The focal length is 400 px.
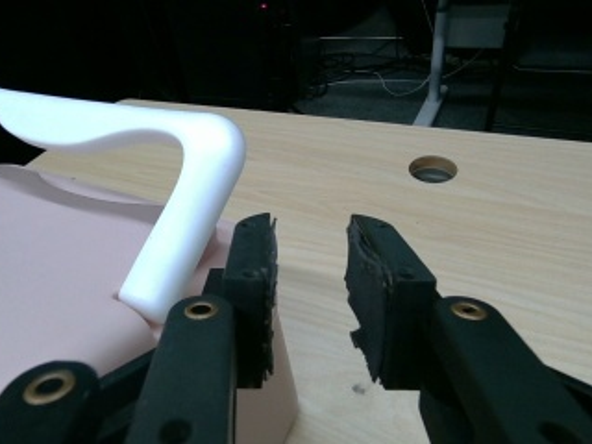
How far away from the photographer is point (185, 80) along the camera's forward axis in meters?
1.79

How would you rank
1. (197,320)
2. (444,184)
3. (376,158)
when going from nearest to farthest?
(197,320)
(444,184)
(376,158)

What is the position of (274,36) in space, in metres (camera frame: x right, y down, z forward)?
(-0.092, -0.802, 1.727)

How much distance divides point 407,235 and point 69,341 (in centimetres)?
31.1

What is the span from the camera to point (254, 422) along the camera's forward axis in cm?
21.1

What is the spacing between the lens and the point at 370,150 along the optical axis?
479 mm

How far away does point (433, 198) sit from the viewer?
405mm

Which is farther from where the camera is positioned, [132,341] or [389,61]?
[389,61]

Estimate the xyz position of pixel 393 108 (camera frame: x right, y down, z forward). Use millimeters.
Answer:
(415, -488, 1746)

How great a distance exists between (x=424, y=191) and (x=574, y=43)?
937 mm

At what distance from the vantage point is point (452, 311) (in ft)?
0.23

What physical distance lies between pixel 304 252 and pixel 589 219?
249mm

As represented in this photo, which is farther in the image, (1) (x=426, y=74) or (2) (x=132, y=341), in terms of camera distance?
(1) (x=426, y=74)

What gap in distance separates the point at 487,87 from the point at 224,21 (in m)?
1.14

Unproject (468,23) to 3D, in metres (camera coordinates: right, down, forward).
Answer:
(0.611, -0.704, 1.446)

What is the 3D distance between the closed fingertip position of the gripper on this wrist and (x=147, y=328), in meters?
0.05

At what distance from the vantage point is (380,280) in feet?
0.26

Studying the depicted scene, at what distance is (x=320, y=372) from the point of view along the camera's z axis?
28.9 centimetres

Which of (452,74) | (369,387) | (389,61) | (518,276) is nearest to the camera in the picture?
(369,387)

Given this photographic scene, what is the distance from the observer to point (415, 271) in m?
0.08

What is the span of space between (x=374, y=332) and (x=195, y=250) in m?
0.07

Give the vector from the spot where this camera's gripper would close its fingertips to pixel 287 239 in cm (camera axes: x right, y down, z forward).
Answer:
(-1.1, 1.1, 27.7)

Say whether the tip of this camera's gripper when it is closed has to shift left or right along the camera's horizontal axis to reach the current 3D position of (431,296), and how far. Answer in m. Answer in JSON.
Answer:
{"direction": "right", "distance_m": 0.022}

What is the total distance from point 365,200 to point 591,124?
1.49 metres

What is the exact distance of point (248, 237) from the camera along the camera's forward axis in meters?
0.09

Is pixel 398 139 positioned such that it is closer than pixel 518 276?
No

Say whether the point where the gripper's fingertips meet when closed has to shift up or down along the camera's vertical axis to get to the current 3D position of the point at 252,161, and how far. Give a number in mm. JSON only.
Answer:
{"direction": "up", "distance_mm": 81}
